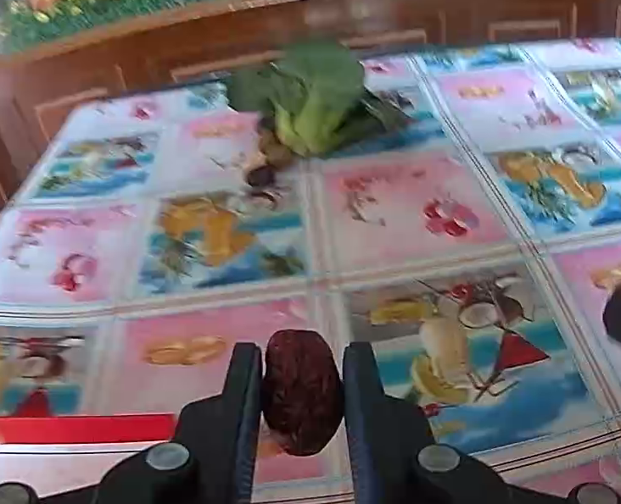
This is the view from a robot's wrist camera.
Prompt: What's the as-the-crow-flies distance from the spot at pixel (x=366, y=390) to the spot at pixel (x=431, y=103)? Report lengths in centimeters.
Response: About 44.7 cm, straight-line.

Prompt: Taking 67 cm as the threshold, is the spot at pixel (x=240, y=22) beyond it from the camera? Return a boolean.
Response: True

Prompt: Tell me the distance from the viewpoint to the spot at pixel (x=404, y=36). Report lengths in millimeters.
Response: It's 1186 mm away.

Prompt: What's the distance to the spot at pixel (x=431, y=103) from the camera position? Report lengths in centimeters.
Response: I'd estimate 49.3 cm.

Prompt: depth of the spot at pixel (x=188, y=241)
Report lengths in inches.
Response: Around 14.7 in.

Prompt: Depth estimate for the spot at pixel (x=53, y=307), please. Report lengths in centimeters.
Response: Depth: 33.1 cm.

